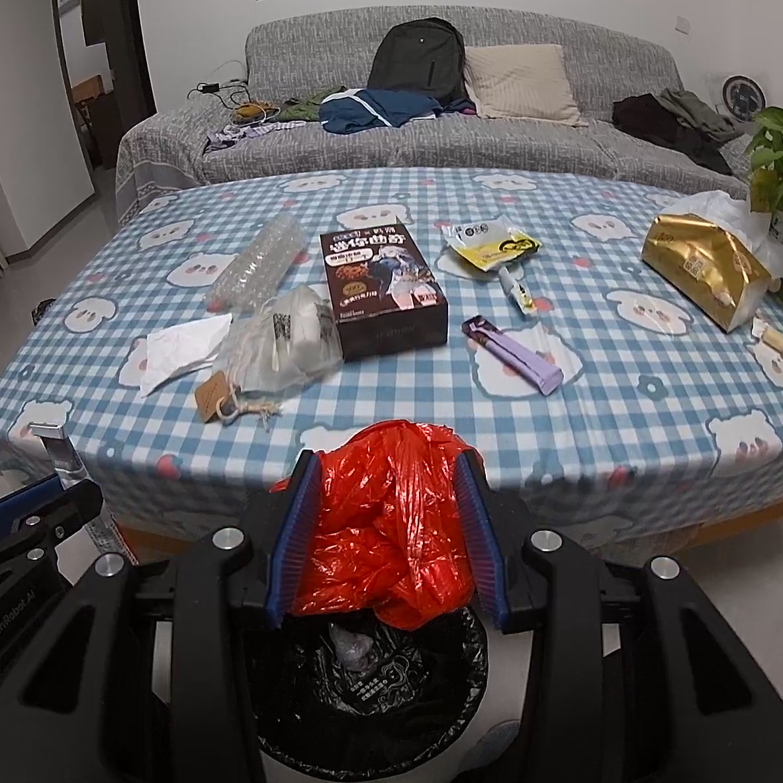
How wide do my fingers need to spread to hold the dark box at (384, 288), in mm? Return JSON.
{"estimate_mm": 89}
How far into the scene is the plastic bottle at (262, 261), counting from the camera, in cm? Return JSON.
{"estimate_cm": 40.0}
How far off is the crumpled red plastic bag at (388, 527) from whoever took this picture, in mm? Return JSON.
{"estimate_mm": 110}
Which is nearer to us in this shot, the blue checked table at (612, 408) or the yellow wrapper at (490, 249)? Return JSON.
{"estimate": "blue checked table"}
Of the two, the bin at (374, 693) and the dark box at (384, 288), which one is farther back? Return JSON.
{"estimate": "bin"}
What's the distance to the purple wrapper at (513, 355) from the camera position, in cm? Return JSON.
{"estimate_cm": 32.5}
